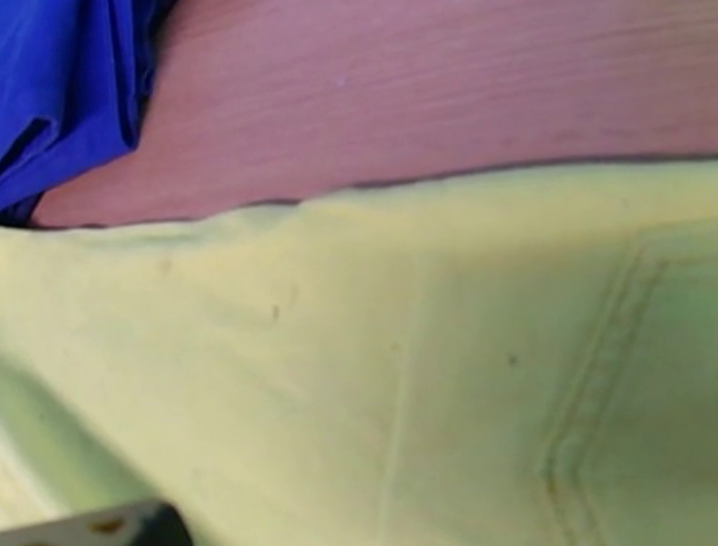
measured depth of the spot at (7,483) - 0.288 m
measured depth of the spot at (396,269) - 0.195 m
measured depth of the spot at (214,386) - 0.222 m
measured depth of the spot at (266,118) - 0.258 m
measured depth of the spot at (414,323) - 0.186 m
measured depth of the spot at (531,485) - 0.150 m
